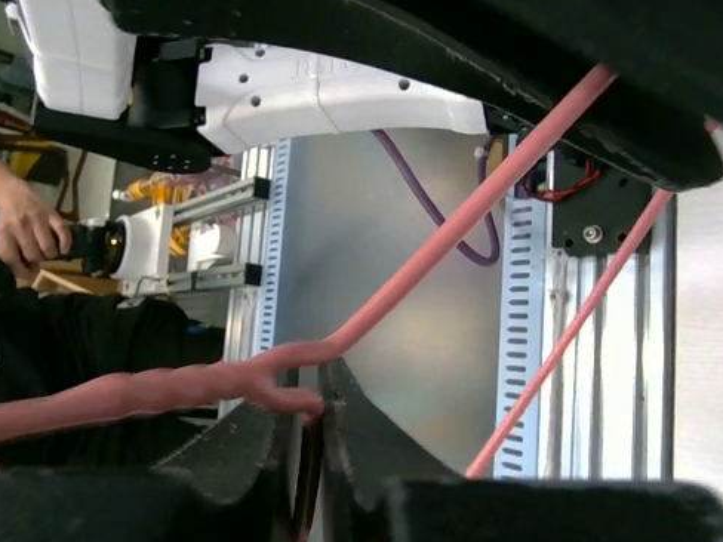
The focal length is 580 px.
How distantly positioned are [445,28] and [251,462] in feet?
0.26

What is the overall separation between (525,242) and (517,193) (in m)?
0.04

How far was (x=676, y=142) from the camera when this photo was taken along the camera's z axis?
10.8cm

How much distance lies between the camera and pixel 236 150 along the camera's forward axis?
43.2cm

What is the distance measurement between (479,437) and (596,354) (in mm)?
124

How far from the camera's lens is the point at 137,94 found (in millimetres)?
399

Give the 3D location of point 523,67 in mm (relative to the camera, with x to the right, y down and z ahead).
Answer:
(29, -37, 106)

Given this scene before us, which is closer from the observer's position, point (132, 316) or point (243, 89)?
point (243, 89)

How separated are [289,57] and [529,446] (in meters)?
0.34

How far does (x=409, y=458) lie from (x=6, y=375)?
1093 millimetres

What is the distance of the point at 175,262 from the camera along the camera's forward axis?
0.99 m

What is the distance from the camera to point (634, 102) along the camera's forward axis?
4.22 inches

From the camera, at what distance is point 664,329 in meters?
0.40

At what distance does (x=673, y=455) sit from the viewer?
1.252 ft

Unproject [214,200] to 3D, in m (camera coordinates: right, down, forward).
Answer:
(-0.223, -0.106, 0.866)

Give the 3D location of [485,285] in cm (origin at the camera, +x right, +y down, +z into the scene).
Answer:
(10.6, 1.2, 50.9)

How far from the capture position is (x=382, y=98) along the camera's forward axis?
14.33 inches

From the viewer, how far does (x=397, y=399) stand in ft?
1.86

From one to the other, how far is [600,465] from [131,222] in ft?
2.65

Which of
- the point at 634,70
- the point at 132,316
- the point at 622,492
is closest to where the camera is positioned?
the point at 622,492

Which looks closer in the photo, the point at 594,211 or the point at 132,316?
the point at 594,211

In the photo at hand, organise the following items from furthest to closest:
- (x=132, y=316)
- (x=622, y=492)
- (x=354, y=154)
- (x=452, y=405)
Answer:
(x=132, y=316) > (x=354, y=154) > (x=452, y=405) > (x=622, y=492)

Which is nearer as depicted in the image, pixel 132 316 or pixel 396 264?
pixel 396 264
